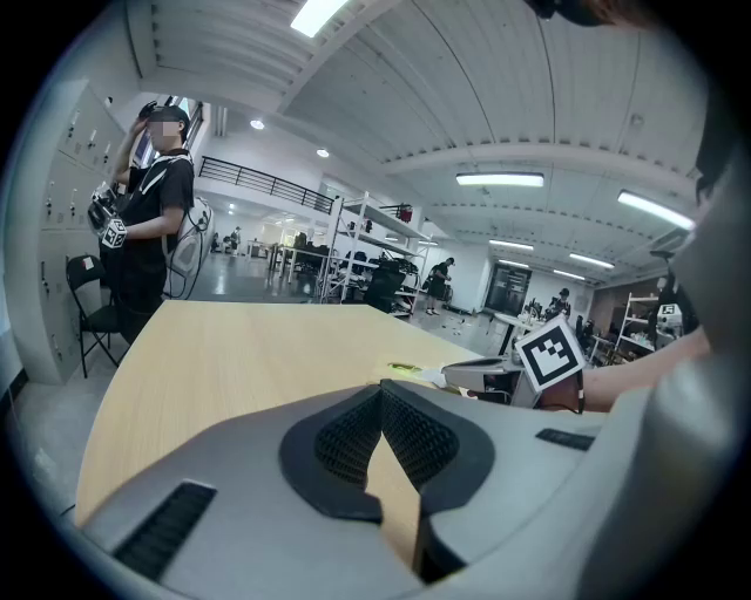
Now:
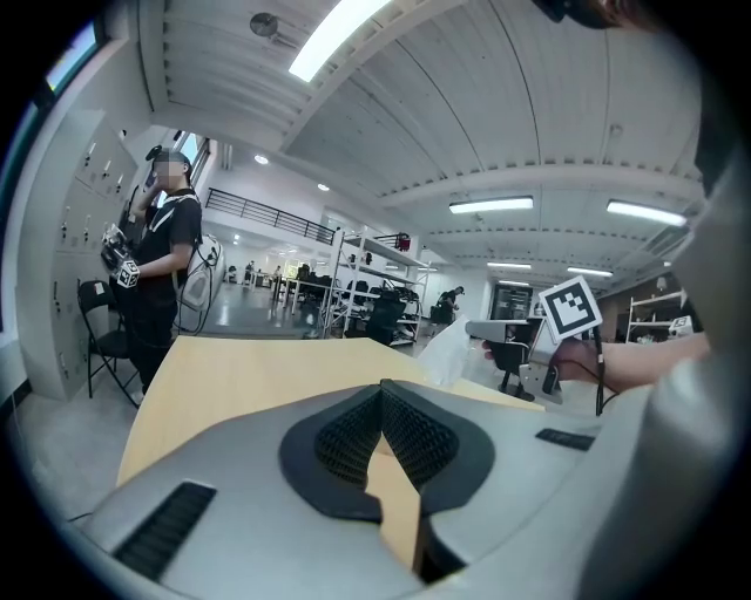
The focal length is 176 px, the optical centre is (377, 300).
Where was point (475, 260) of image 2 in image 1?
[477, 237]
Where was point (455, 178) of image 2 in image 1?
[465, 148]
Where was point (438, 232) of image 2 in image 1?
[441, 204]
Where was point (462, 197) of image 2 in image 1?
[471, 168]
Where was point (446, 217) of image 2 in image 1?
[451, 188]
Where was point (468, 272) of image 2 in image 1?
[469, 248]
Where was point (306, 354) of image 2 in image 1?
[303, 318]
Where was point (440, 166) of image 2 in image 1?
[449, 134]
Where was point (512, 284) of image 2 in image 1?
[511, 264]
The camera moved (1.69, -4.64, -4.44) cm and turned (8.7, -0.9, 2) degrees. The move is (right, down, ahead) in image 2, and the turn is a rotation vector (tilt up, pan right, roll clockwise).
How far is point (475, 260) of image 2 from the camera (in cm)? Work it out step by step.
Match in image 1: (477, 237)
Lens distortion: too large to triangulate
Depth by eye ~ 497.2 cm
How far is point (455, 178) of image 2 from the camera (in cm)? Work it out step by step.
Match in image 1: (465, 148)
Lens distortion: too large to triangulate
Depth by eye ~ 197.3 cm
